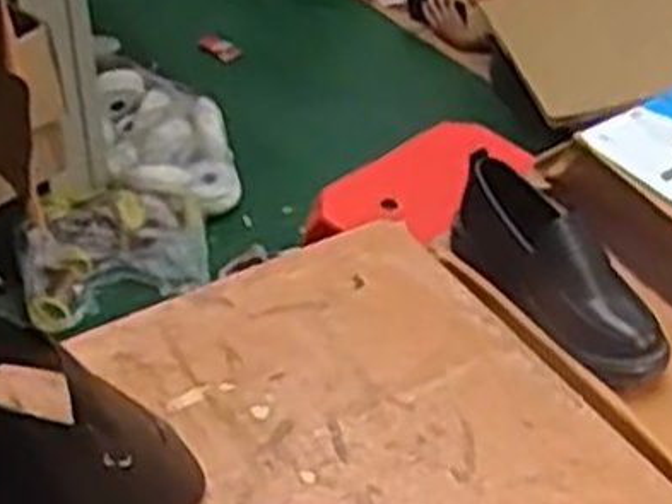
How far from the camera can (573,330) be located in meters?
0.970

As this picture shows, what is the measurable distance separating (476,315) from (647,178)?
0.204m

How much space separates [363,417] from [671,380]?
0.254 metres

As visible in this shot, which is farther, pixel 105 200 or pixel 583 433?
pixel 105 200

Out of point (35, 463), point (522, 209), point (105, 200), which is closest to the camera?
point (35, 463)

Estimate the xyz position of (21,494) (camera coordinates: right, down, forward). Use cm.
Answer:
(-18.2, 14.1, 71.0)

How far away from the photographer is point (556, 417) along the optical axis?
913 millimetres

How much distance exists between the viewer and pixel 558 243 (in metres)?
0.986

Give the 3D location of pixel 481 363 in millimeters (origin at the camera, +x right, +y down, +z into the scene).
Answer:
(115, 88, 952)

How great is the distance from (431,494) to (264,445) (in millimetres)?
130

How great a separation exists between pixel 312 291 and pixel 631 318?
10.30 inches

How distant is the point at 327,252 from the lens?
106.0 centimetres

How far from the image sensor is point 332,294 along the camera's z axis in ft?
3.309

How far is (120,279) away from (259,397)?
113.5cm

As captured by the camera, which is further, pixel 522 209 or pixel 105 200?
pixel 105 200

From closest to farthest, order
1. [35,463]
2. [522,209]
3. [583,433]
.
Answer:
[35,463] → [583,433] → [522,209]

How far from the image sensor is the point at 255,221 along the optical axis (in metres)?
2.158

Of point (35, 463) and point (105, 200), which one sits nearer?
point (35, 463)

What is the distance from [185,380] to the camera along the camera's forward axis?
0.948 m

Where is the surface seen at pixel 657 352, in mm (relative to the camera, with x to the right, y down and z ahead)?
(259, 80, 956)

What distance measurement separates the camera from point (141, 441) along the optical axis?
78.1 cm

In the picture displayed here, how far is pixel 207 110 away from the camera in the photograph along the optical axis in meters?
2.073

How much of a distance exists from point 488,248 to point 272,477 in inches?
12.45
